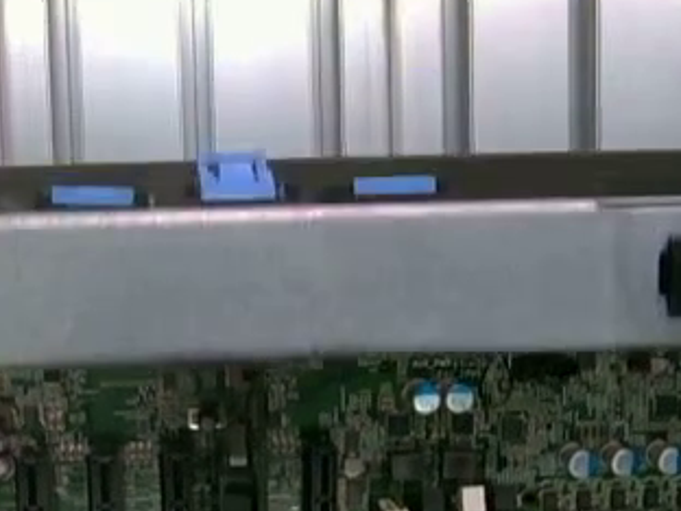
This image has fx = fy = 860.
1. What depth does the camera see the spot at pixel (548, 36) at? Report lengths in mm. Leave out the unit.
278
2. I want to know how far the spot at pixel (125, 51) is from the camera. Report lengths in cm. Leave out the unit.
25.4
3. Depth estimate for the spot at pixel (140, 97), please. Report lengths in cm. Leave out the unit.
25.5
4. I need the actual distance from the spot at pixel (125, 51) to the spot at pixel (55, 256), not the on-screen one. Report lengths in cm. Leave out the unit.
17.9
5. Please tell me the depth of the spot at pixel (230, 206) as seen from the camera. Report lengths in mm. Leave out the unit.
99
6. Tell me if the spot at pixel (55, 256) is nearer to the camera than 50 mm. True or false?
false
